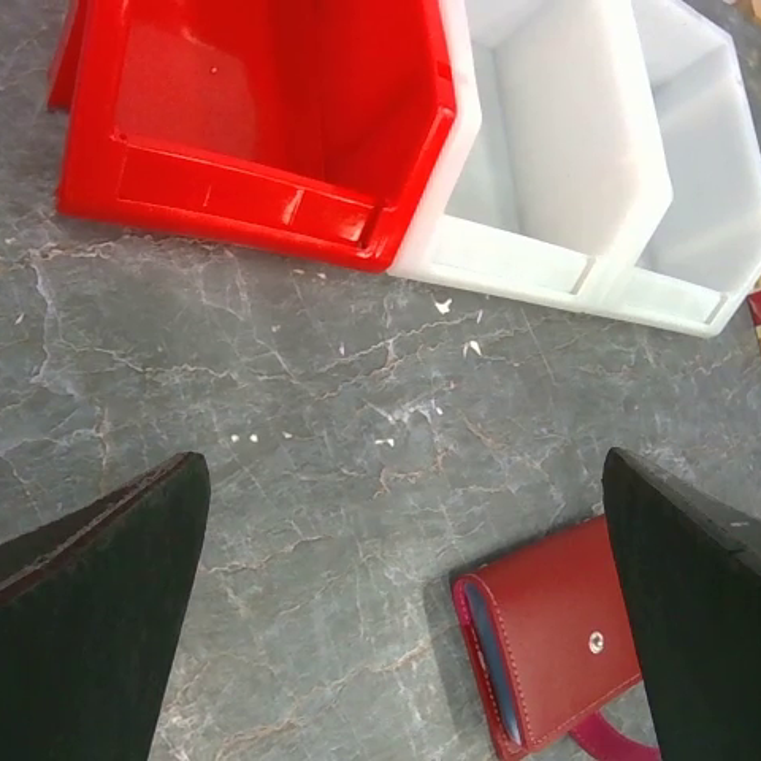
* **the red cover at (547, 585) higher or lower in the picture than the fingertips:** lower
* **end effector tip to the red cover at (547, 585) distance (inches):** 6.5
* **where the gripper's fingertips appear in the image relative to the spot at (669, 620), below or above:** above
